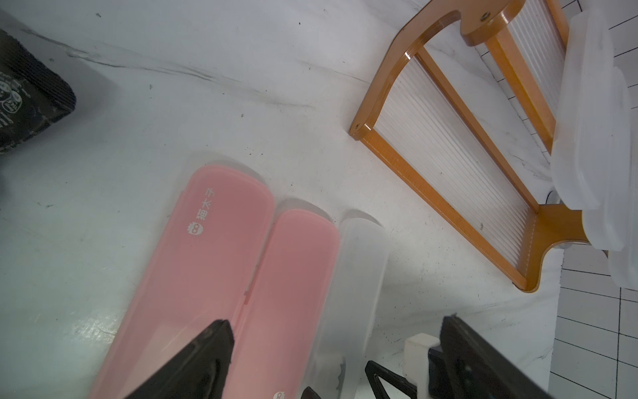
State the distance between the gripper fingertips and the pink case at (193, 286).
15.4 cm.
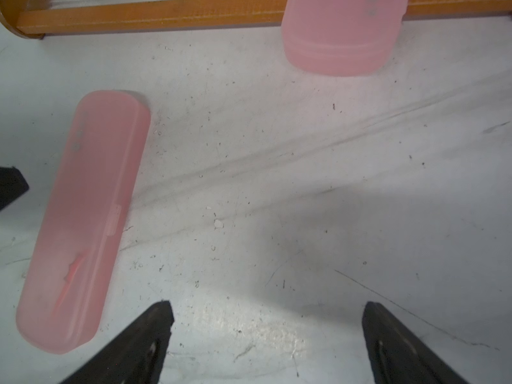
State the distance between the gripper fingertips and the pink case at (77, 243).
20.8 cm.
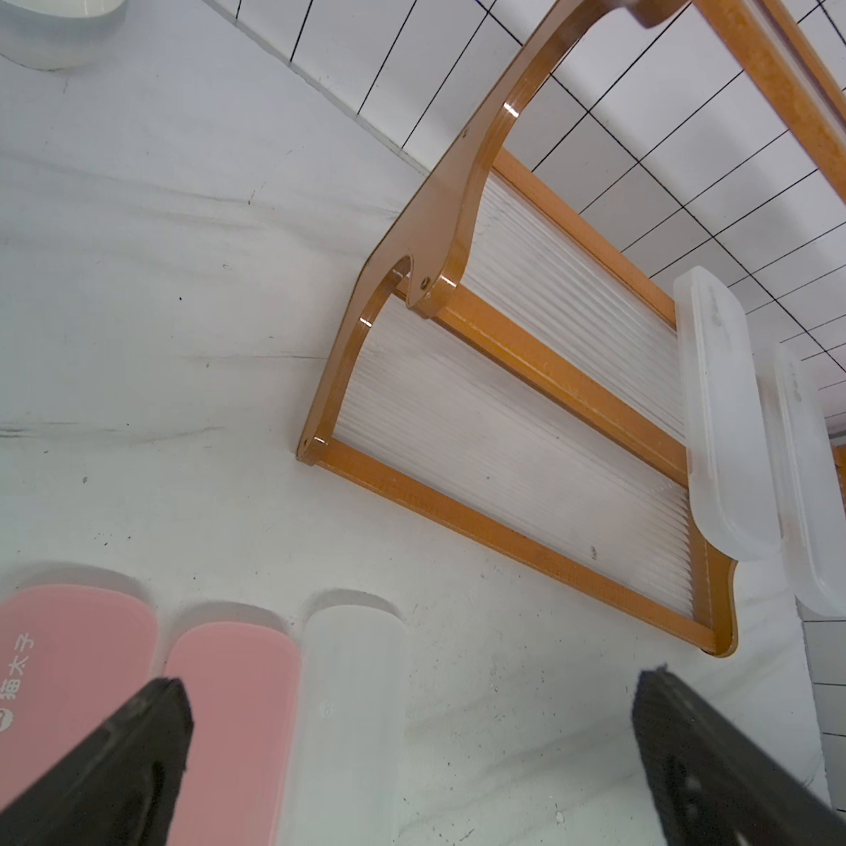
State the distance between the gripper fingertips and the pink case at (61, 659).
22.9 cm.
